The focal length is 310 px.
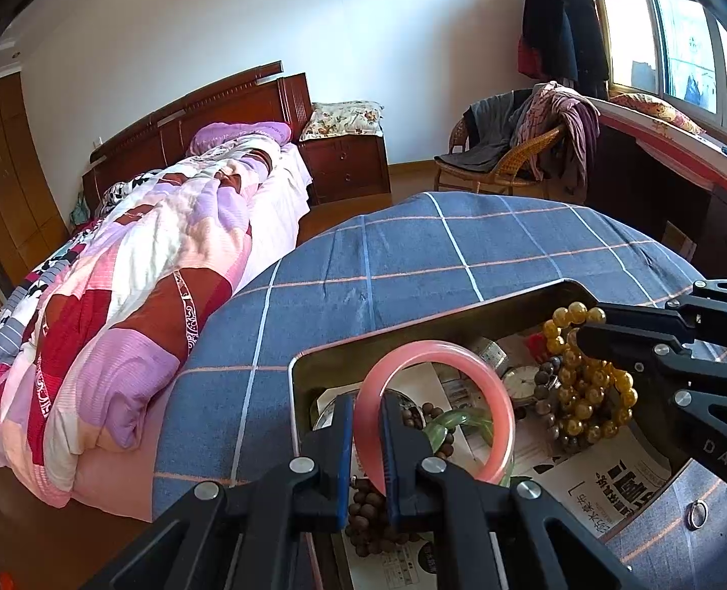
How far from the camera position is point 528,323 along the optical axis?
0.200 metres

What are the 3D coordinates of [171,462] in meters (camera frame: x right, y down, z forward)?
(-0.131, 0.109, 0.158)

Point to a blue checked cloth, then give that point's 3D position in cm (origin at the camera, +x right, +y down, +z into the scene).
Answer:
[435,244], at (7.3, -5.3, 31.1)

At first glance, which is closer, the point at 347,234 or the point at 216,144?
the point at 347,234

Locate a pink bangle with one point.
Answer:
(487, 381)

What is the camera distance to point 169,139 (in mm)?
1727

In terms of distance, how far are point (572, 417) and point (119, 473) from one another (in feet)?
1.787

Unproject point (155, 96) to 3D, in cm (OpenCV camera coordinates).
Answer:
(-158.2, -158.8, 162.8)

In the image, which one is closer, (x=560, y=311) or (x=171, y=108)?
(x=560, y=311)

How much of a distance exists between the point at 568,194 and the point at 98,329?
144.1 cm

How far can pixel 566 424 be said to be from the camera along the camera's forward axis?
13.1 centimetres

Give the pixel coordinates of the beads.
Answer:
(583,394)

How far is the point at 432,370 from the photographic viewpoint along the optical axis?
0.198m

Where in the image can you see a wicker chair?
[512,162]

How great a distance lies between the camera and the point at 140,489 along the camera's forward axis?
285mm

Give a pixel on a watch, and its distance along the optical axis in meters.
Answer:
[519,381], 0.170 meters

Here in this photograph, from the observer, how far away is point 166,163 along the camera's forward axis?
179.7cm

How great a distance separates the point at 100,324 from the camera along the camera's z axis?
477 millimetres

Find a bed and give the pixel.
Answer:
(132, 278)

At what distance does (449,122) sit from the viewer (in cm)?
208.3

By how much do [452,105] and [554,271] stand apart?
230.6 cm

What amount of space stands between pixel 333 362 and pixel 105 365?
37.6 centimetres

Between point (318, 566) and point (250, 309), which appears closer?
point (318, 566)
